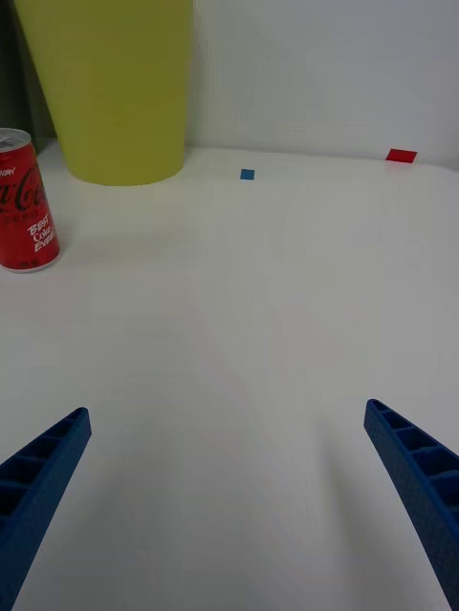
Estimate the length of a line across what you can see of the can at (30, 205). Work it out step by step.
True size: about 10.5 cm
Opposite edges: (30, 136), (30, 269)
Apparent size = 269 - 136 = 133 px
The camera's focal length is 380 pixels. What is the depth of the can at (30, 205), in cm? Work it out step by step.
Depth = focal length * true size / apparent size = 380 * 10.5 / 133 = 30.0 cm
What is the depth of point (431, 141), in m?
0.598
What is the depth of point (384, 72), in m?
0.532
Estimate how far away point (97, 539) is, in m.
0.171
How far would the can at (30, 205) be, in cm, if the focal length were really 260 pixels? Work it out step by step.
Depth = focal length * true size / apparent size = 260 * 10.5 / 133 = 20.5 cm
